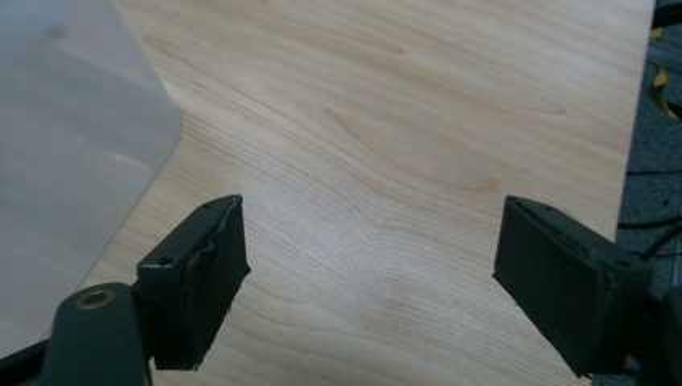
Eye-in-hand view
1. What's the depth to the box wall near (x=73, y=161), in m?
Approximately 0.165 metres.
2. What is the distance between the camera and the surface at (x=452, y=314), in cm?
Approximately 15.8 centimetres.
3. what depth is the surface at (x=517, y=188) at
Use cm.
Approximately 18.1 centimetres.
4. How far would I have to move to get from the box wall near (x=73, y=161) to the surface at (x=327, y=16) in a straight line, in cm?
Approximately 16.0 centimetres.
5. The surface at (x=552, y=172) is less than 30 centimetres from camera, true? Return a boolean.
True
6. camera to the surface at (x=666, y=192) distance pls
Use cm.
Approximately 87.9 centimetres.
